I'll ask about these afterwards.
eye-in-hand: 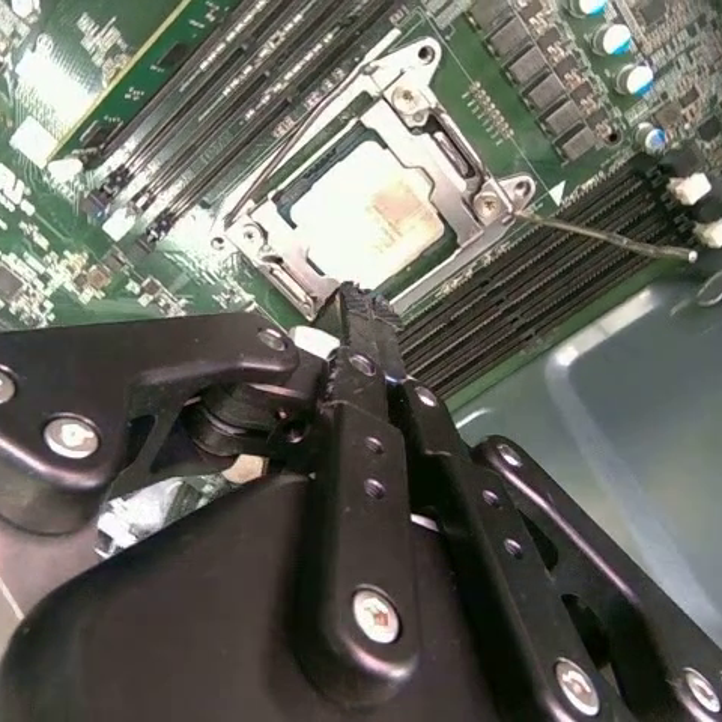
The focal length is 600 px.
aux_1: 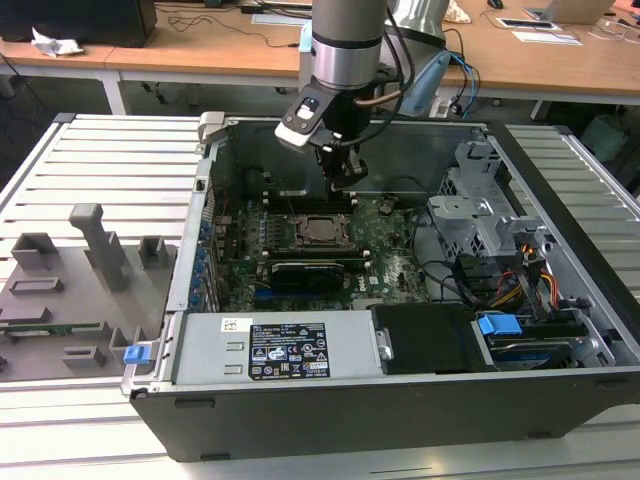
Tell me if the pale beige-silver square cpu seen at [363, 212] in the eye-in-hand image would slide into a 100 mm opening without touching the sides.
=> Yes.
